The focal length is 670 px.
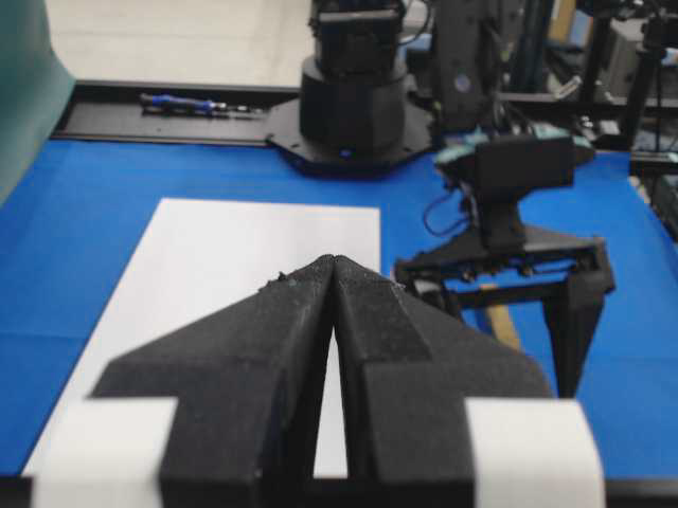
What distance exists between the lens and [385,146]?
77.0cm

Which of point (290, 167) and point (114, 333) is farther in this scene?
point (290, 167)

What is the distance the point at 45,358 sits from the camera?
0.316 feet

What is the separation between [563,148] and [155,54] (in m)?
2.888

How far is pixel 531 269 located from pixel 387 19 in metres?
0.369

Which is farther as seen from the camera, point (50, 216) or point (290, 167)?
point (290, 167)

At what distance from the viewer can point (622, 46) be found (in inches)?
108.65

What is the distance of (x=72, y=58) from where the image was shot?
2933mm

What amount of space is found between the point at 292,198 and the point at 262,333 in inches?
24.87

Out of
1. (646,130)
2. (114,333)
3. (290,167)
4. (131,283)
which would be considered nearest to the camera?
(114,333)

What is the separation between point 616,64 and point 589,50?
2.151m

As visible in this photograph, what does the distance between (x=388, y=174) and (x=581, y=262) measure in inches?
14.43

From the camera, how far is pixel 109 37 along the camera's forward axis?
3.167 metres

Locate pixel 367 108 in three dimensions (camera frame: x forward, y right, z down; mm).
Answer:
(741, 43, -156)

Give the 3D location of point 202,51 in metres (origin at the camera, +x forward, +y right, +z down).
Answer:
(3.054, -0.565, -0.903)

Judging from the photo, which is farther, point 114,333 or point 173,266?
point 173,266

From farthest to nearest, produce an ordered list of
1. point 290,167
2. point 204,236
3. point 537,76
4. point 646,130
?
1. point 537,76
2. point 646,130
3. point 290,167
4. point 204,236

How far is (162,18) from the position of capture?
11.219ft

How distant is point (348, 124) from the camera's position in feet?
2.457

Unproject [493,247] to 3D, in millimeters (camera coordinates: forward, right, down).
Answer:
(404, 99, -2)

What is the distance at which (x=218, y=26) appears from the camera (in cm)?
333.1

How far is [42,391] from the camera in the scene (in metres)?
0.093

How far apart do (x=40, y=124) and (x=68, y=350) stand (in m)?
0.758
